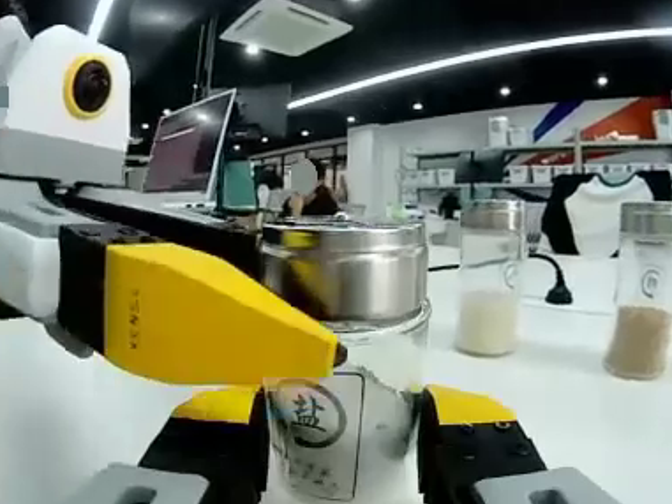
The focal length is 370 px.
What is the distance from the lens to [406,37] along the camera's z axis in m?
3.64

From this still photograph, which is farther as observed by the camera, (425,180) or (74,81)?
(425,180)

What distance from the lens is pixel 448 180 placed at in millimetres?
5276

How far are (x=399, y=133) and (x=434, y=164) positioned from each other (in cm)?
76.7

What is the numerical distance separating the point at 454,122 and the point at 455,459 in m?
5.87

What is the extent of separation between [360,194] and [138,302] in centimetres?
556.5

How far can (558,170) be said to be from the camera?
4.27 meters

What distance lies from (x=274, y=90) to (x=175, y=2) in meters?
1.44

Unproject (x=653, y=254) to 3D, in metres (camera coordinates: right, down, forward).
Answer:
(0.207, 0.007, 0.178)

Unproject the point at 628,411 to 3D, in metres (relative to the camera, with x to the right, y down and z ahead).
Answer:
(0.170, 0.099, 0.153)

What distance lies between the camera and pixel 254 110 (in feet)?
6.56

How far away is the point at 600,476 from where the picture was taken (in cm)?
11.0

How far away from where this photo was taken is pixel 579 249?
939 millimetres

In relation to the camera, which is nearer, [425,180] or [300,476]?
[300,476]

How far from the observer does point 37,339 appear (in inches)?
9.63

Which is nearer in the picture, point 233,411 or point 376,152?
point 233,411

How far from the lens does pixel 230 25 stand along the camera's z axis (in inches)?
109.66
